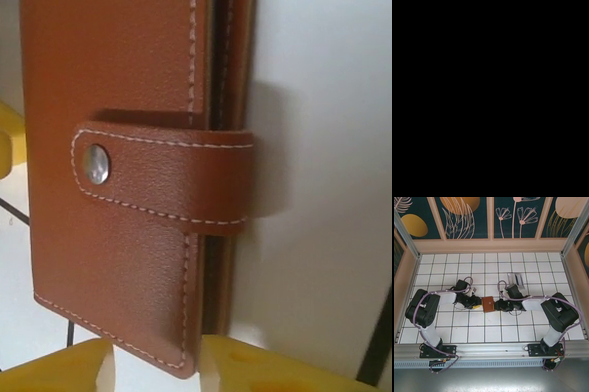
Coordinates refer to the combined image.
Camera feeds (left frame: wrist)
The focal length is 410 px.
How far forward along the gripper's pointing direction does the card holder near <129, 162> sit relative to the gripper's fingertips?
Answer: 2.1 cm
